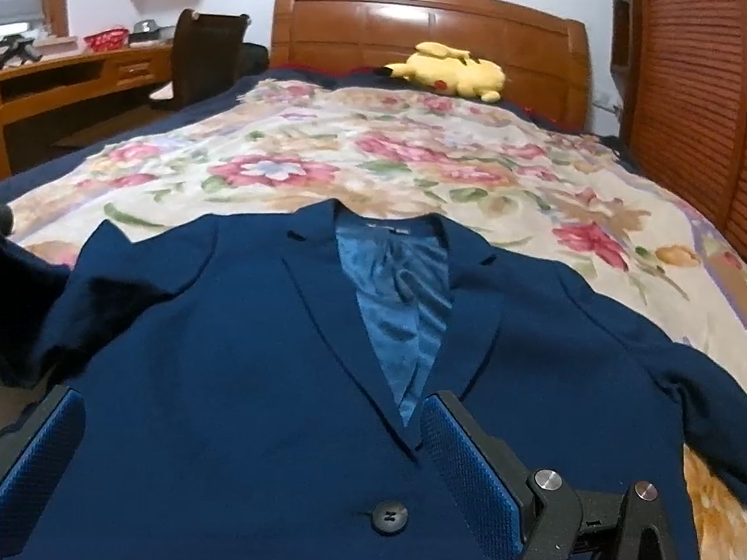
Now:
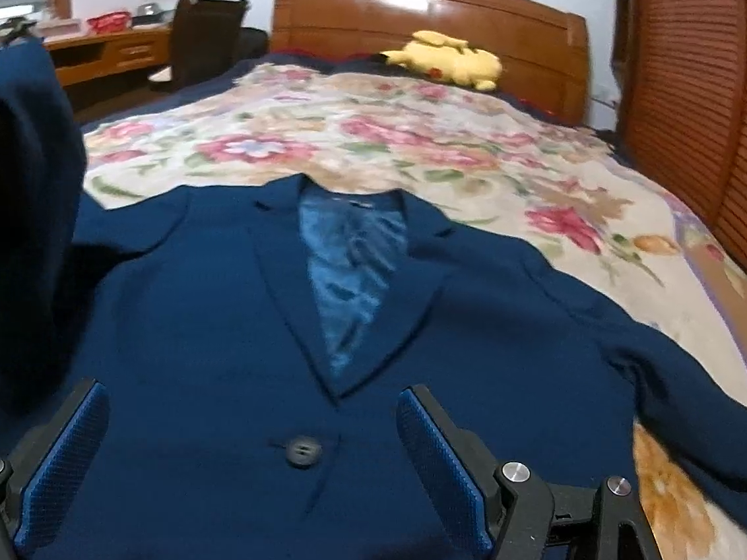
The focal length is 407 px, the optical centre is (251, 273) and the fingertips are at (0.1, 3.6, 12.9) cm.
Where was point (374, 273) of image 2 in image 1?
[426, 308]
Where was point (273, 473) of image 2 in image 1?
[355, 541]
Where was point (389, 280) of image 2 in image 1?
[445, 317]
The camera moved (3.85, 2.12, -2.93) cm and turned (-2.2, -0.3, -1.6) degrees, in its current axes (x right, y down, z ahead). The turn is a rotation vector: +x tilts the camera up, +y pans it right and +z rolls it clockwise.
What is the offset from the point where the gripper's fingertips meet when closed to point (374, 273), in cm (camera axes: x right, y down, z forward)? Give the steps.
Match in image 1: (426, 308)
Lens distortion: too large to triangulate
Estimated depth ~ 34.0 cm
Right of the camera ~ 10.6 cm
Down from the camera ~ 0.0 cm
Offset = (right, down, depth) - fingertips = (10.6, 0.0, 34.0) - (0.1, 3.6, 12.9) = (10.5, -3.6, 21.1) cm
Between the fingers? no
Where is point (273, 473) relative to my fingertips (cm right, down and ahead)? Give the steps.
Match in image 1: (355, 541)
Lens distortion: too large to triangulate
Estimated depth ~ 19.1 cm
Right of the camera ~ 1.2 cm
Down from the camera ~ 10.3 cm
Offset = (right, down, depth) - fingertips = (1.2, 10.3, 19.1) - (0.1, 3.6, 12.9) = (1.1, 6.7, 6.2) cm
Between the fingers? no
